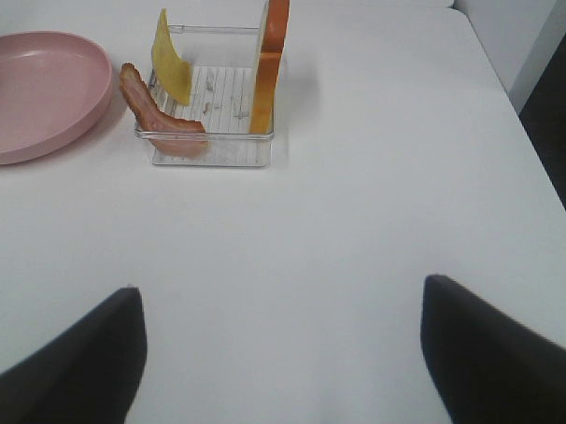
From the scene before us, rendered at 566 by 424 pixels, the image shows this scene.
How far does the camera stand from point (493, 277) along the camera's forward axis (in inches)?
15.82

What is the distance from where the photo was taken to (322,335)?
1.197 ft

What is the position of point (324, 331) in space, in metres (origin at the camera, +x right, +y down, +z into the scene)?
(0.032, 0.092, 0.367)

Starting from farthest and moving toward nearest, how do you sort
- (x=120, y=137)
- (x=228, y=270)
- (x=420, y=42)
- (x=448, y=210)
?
1. (x=420, y=42)
2. (x=120, y=137)
3. (x=448, y=210)
4. (x=228, y=270)

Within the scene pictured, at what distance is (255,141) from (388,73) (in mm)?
224

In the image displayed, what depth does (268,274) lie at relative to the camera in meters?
0.40

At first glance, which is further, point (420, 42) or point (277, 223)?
point (420, 42)

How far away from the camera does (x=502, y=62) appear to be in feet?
1.86

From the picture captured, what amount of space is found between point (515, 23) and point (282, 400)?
48.3cm

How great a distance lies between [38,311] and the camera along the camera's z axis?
0.37 meters

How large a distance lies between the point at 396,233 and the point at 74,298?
278 mm

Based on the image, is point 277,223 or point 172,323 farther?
point 277,223

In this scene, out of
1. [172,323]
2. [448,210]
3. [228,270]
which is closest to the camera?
[172,323]

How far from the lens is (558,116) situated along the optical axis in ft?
1.88

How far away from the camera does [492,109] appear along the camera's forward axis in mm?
536

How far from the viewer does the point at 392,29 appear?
630mm

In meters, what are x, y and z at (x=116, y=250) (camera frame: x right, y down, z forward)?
(-0.144, 0.033, 0.405)

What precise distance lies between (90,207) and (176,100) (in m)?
0.16

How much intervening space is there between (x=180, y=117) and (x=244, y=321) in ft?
0.83

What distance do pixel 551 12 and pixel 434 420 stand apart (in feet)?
1.35

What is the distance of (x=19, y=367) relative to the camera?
0.269 feet

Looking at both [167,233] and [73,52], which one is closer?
[167,233]

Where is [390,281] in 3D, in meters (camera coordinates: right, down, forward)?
(0.090, 0.058, 0.396)
